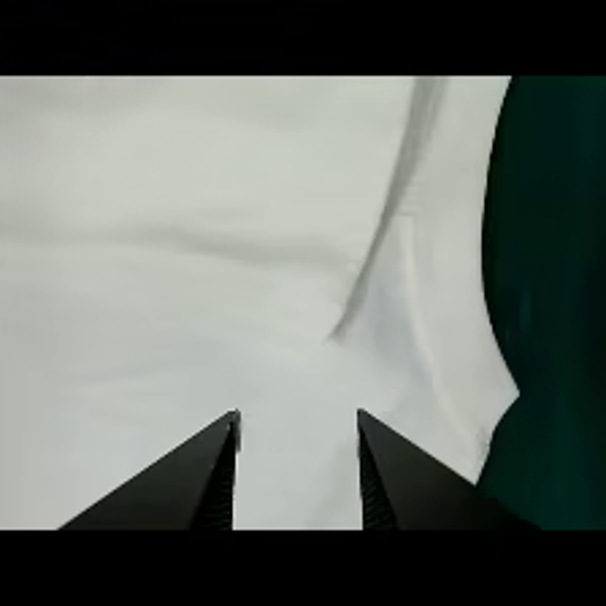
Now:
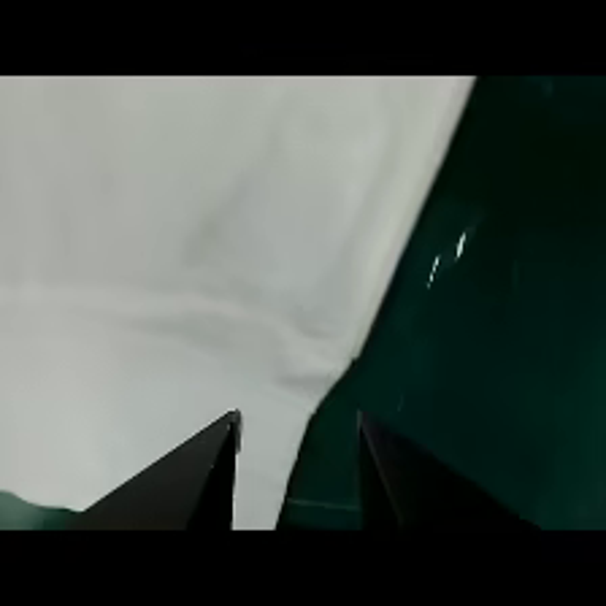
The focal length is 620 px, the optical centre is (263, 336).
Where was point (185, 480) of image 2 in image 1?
on the gripper
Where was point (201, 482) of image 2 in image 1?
on the gripper
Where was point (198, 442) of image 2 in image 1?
on the gripper
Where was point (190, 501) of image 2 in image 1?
on the gripper
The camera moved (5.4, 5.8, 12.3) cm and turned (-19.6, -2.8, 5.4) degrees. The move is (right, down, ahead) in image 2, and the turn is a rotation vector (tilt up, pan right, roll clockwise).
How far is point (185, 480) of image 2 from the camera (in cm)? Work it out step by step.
Same point in image 1: it moves with the camera, so can't triangulate
Depth ~ 12.3 cm
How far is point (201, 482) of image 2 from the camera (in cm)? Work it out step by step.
Same point in image 1: it moves with the camera, so can't triangulate
Depth ~ 12.4 cm
